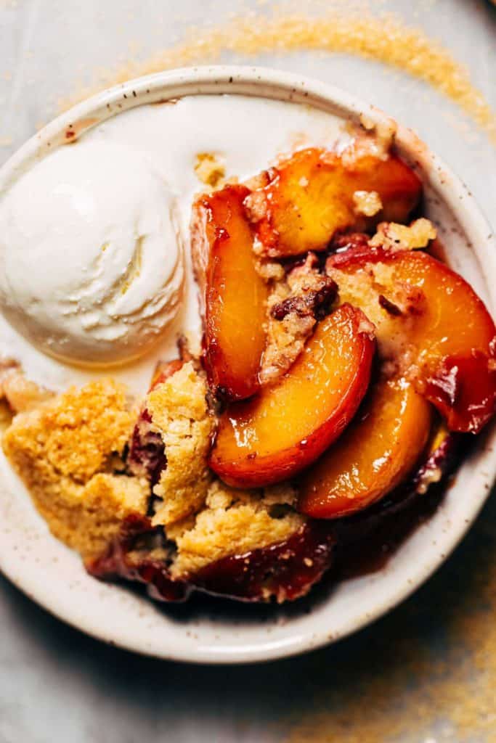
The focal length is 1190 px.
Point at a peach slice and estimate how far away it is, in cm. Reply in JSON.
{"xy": [229, 293], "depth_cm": 33.0}
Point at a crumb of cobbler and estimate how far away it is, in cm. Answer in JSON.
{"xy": [182, 442], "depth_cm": 33.4}
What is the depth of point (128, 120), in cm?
36.0
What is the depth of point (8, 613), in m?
0.404
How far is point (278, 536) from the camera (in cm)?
34.1
